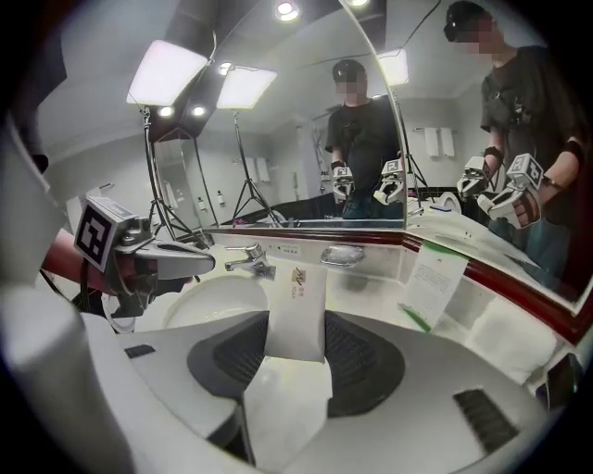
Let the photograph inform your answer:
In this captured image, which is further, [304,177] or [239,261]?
[304,177]

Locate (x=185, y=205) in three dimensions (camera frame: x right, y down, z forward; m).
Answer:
(-1.388, -0.404, 1.398)

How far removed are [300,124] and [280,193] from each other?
113.7cm

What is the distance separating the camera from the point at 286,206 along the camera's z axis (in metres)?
2.33

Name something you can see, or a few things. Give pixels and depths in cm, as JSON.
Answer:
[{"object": "soap dish", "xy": [342, 255], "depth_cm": 34.4}]

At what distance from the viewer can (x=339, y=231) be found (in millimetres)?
373

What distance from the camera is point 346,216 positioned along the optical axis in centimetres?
94.5

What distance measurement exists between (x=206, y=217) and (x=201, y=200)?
20.7 cm

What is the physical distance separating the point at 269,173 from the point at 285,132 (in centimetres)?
68.9

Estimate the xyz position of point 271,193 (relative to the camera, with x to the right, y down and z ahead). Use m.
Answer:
(-0.447, -0.734, 2.178)

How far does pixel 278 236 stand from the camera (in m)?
0.53

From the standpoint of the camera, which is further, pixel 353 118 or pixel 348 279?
pixel 353 118

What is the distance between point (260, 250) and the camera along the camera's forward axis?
491 millimetres

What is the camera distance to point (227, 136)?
4.834ft

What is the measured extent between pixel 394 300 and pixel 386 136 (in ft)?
2.75

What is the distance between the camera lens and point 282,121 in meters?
1.76

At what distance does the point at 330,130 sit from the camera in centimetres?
77.9

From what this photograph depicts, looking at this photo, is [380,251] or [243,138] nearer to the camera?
[380,251]
